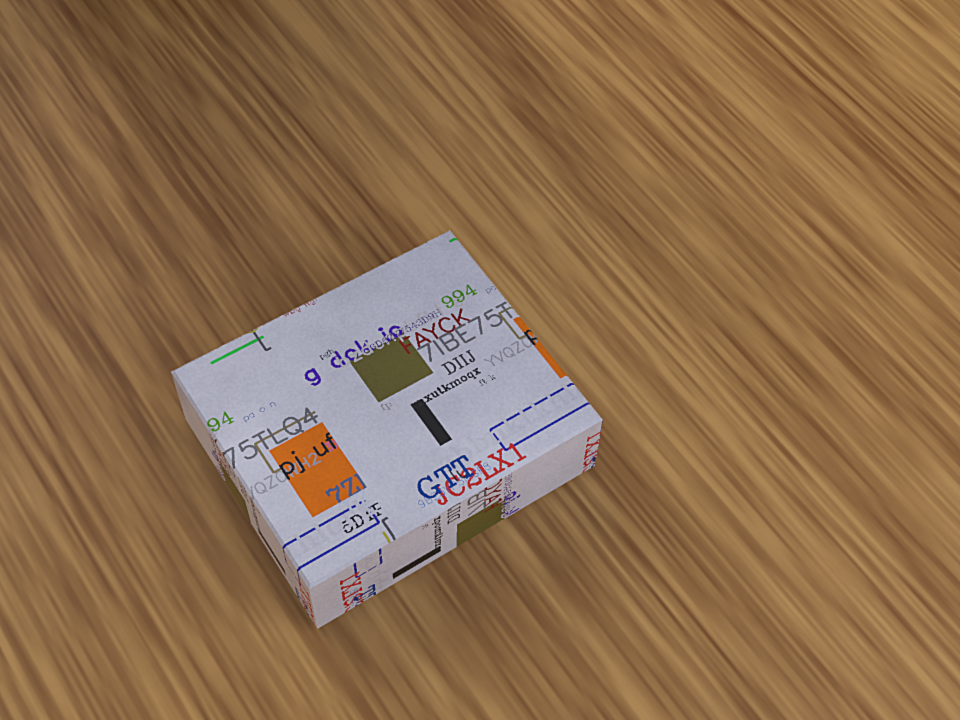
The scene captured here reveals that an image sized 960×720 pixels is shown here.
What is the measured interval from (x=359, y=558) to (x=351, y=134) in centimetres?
15.9

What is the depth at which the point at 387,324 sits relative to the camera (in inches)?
14.97

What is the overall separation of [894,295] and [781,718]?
135 millimetres

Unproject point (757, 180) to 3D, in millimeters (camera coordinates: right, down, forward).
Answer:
(86, -55, 443)

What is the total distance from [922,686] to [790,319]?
0.366 feet

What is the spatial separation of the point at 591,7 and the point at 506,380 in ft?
0.553

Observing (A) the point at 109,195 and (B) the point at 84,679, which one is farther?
(A) the point at 109,195

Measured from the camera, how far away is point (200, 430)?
1.235 ft

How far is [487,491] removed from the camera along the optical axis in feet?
1.175

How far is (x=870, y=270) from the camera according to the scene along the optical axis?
1.394 ft

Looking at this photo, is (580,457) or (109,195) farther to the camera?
(109,195)

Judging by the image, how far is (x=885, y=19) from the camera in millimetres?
481

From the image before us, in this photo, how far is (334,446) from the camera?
360 mm

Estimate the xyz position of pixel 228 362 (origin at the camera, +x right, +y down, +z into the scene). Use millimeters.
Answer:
(-65, 1, 373)

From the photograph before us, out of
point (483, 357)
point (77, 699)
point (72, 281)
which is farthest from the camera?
point (72, 281)

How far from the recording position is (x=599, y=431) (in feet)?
1.217

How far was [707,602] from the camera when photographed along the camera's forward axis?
14.46 inches
